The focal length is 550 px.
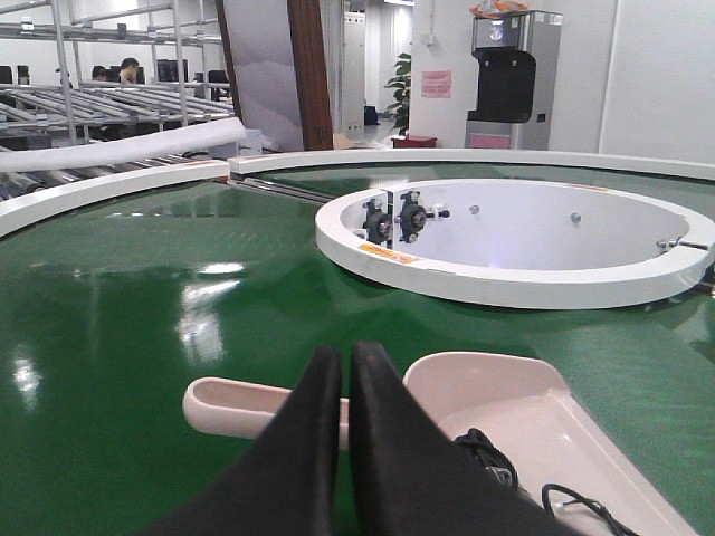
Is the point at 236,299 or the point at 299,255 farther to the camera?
the point at 299,255

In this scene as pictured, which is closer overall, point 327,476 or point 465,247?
point 327,476

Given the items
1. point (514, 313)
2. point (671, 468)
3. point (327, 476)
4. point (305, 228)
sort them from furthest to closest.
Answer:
point (305, 228)
point (514, 313)
point (671, 468)
point (327, 476)

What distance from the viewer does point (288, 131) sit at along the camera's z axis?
215.5 centimetres

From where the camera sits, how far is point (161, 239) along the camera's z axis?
0.879m

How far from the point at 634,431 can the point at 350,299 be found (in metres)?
0.322

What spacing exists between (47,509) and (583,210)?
40.09 inches

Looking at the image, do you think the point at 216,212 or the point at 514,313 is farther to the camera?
the point at 216,212

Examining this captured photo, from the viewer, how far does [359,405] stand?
9.9 cm

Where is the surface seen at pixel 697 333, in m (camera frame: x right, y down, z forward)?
(0.356, 0.092, 0.562)

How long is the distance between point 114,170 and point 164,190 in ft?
1.876

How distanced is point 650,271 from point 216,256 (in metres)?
0.558

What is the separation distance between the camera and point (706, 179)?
1.403 m

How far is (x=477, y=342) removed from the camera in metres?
0.544

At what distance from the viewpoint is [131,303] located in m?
0.636

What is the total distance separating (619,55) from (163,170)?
3.251 metres

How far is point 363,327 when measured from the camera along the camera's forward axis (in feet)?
1.889

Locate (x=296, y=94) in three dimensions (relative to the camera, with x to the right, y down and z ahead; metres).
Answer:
(-0.184, -0.553, 2.041)

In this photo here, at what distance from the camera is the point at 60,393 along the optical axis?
455 millimetres

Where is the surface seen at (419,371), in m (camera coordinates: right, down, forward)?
(0.051, 0.089, 0.383)

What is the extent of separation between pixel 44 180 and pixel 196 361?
138.1 cm

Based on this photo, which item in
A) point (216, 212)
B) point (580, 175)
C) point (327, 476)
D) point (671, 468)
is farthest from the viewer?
point (580, 175)

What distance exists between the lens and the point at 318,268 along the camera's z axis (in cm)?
74.5
